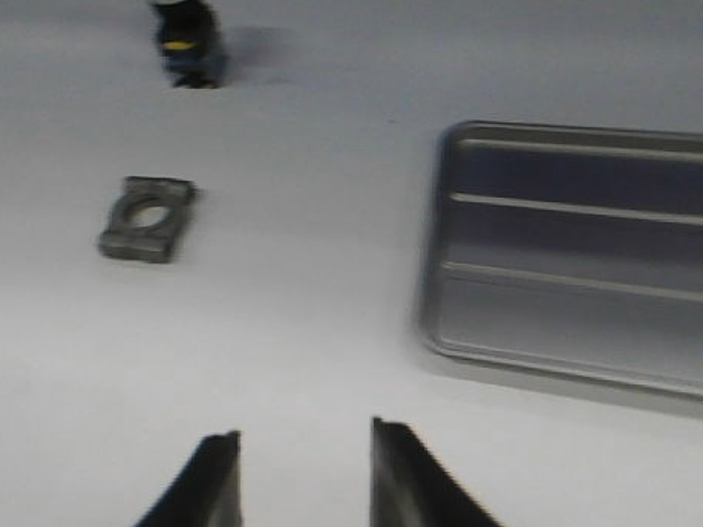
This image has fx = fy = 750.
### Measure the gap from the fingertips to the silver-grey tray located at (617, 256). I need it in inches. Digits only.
11

